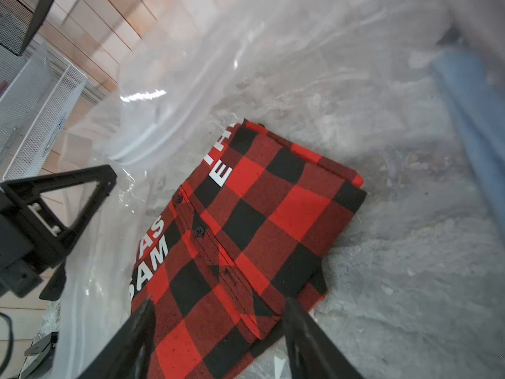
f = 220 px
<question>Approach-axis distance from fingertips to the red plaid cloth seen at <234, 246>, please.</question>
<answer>About 0.110 m, forward only.</answer>
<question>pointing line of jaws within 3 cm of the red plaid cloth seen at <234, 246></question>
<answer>no</answer>
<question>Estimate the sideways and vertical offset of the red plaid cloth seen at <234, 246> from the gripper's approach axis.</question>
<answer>Move 0.012 m right and 0.060 m down.</answer>
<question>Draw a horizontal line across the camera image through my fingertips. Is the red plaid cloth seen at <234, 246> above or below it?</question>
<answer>The red plaid cloth seen at <234, 246> appears above the fingertips in the camera image.</answer>
